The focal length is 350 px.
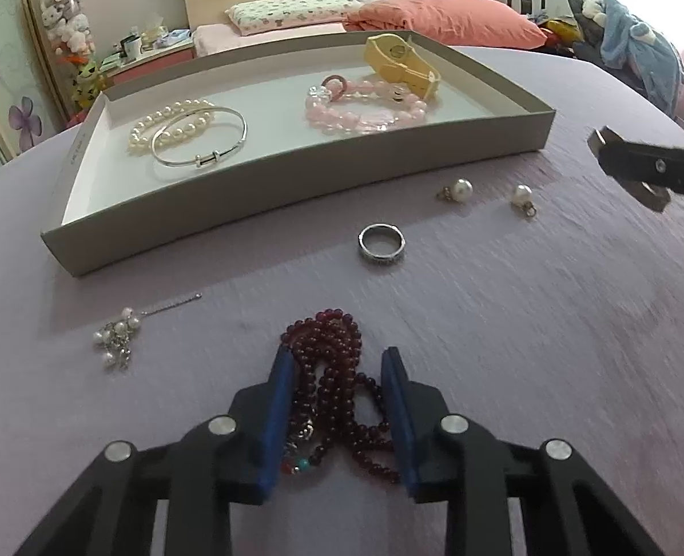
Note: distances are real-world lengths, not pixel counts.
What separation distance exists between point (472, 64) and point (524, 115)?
11.1cm

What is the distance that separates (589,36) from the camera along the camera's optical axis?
127.8cm

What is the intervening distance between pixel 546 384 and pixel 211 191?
0.17 meters

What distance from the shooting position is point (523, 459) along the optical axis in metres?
0.07

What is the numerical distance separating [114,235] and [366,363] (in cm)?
13.1

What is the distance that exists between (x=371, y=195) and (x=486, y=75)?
0.18m

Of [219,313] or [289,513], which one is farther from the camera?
[219,313]

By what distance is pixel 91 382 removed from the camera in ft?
0.39

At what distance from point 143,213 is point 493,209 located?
18.2 centimetres

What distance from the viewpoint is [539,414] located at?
115 mm

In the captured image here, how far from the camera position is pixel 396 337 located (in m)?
0.14

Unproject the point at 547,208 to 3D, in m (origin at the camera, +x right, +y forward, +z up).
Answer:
(0.125, 0.185, 0.042)

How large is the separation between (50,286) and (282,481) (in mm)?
166

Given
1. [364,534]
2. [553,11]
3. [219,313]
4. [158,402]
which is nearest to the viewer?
[364,534]

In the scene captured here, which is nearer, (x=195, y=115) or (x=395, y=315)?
(x=395, y=315)

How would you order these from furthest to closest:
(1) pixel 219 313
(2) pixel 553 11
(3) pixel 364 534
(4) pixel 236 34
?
(2) pixel 553 11 > (4) pixel 236 34 > (1) pixel 219 313 > (3) pixel 364 534

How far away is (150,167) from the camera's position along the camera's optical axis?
204 millimetres

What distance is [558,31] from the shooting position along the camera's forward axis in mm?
1499

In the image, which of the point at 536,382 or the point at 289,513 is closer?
the point at 289,513

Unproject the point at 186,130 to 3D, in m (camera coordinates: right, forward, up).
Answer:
(-0.113, 0.221, 0.107)

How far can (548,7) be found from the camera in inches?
67.97

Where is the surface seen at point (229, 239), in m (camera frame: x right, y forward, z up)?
(-0.055, 0.167, 0.019)

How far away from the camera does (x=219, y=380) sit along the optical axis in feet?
0.41
